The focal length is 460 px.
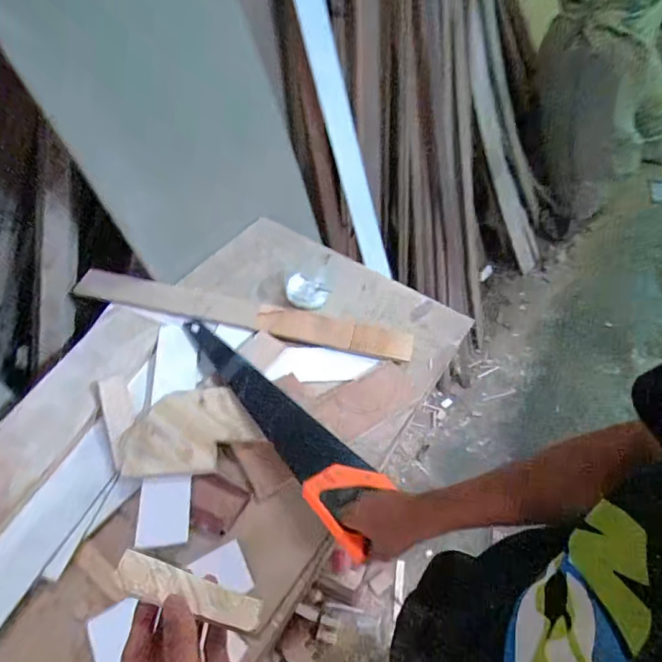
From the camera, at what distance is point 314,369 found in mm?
818

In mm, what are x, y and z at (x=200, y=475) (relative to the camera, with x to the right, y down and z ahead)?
(-194, 216, 689)

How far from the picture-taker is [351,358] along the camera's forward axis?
2.763 feet

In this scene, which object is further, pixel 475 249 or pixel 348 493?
pixel 475 249

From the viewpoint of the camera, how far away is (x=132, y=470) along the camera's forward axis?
67.5 centimetres

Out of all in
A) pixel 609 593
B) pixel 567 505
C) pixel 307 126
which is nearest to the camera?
pixel 609 593

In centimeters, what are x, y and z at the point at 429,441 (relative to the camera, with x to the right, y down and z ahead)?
(34.5, 38.7, 161.8)

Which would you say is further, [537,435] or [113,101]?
[537,435]

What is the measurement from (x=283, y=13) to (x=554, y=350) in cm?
153.5

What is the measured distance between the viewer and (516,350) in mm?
1885

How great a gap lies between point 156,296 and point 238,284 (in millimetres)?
180

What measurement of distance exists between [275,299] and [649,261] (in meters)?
1.770

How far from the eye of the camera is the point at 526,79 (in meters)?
1.546

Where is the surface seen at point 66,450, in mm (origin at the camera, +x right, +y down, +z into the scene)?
(-397, 180, 695)

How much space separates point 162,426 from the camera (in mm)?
719

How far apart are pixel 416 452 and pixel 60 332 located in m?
1.149

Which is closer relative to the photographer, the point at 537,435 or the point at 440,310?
the point at 440,310

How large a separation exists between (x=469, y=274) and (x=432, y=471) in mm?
1001

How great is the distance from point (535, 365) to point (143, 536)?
1.622 metres

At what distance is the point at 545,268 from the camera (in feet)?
7.352

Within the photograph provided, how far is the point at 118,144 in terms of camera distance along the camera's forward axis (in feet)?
3.382

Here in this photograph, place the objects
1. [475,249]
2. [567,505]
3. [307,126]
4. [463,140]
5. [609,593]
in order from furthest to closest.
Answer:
1. [475,249]
2. [463,140]
3. [307,126]
4. [567,505]
5. [609,593]

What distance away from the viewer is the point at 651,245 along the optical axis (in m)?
1.956
